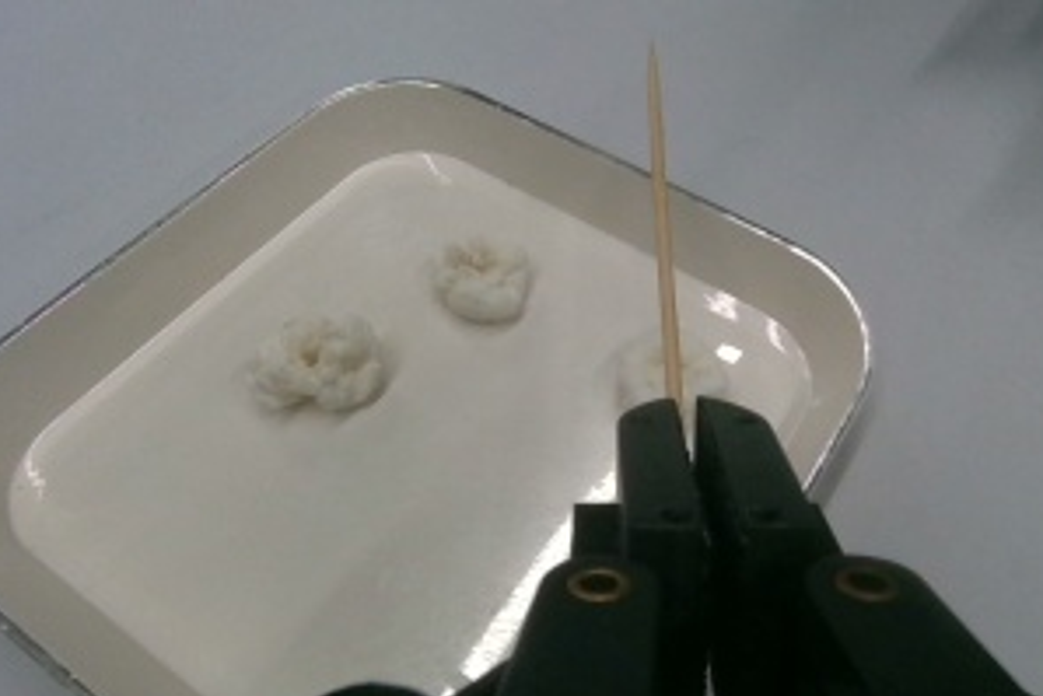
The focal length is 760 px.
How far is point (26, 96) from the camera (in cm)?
21.7
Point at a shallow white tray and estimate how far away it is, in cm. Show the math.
Pixel: (232, 557)
Endpoints: (40, 657), (650, 199)
Apparent span = sqrt((650 - 40)^2 + (657 - 199)^2) = 763 px
Actual span ≈ 15.1 cm
Depth = focal length * actual span / apparent span = 760 * 15.1 / 763 = 15.0 cm
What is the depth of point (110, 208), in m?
0.197
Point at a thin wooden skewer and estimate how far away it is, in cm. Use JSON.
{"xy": [652, 78], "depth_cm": 22.4}
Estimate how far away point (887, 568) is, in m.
0.072
